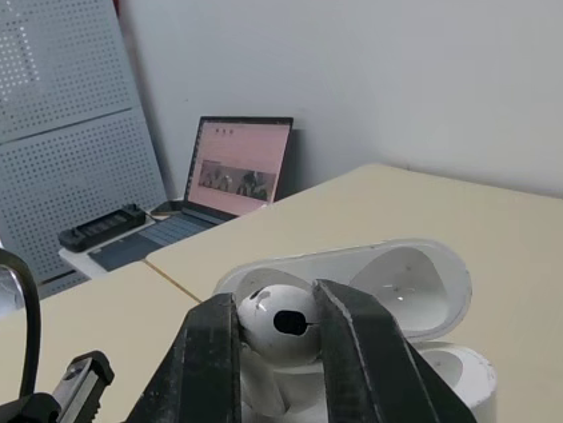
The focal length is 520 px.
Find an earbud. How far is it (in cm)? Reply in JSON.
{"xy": [279, 322], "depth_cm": 9.5}
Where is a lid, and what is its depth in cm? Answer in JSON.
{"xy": [415, 278], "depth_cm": 10.9}
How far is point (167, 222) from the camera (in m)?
1.150
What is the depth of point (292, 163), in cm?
100.9
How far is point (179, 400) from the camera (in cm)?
6.7
